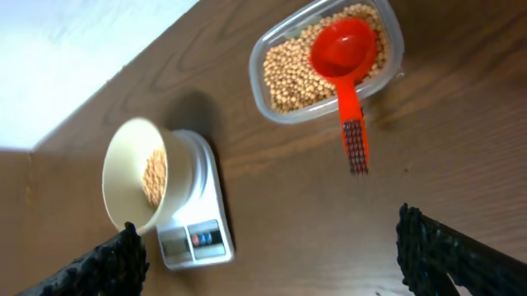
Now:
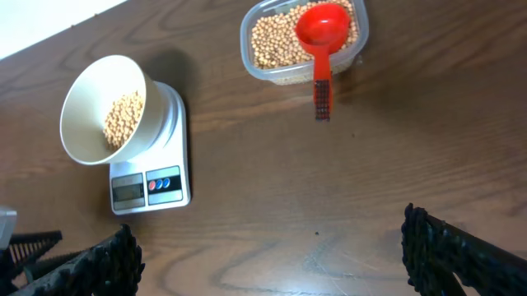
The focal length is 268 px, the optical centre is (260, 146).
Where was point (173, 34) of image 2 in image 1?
[191, 74]
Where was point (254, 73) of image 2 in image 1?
[272, 118]
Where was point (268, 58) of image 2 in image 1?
[286, 95]
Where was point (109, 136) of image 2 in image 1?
[148, 193]
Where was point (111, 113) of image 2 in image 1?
[147, 170]
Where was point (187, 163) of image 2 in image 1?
[224, 214]
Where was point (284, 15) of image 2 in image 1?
[296, 39]
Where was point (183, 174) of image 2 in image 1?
[222, 228]
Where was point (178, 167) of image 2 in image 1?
[216, 220]
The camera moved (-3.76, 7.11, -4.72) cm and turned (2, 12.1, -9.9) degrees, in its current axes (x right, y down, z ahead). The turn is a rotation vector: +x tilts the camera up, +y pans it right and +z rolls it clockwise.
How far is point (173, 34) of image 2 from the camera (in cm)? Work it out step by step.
Match in image 1: (191, 74)
Lens distortion: small
With the camera's turn undone = (191, 74) rotated by (-2, -12.1, 9.9) degrees = (142, 62)
Parallax in x = 142 - 173 = -31 px
Pixels from centre = 142 - 260 = -118 px
Depth = (focal length * move right - pixels from centre * move ahead) / parallax = (268 * (-3.76) - (-118) * (-4.72)) / (-31) = (-1007.68 - 556.96) / (-31) = -1564.64 / (-31) = 50.5 cm
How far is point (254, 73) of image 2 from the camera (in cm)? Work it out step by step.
Match in image 1: (272, 118)
Lens distortion: small
With the camera's turn undone = (272, 118) rotated by (-2, -12.1, 9.9) degrees = (219, 125)
Parallax in y = 125 - 73 = 52 px
Pixels from centre = 125 - 146 = -21 px
Depth = (focal length * move down - pixels from centre * move ahead) / parallax = (268 * 7.11 - (-21) * (-4.72)) / 52 = (1905.48 - 99.12) / 52 = 1806.36 / 52 = 34.7 cm
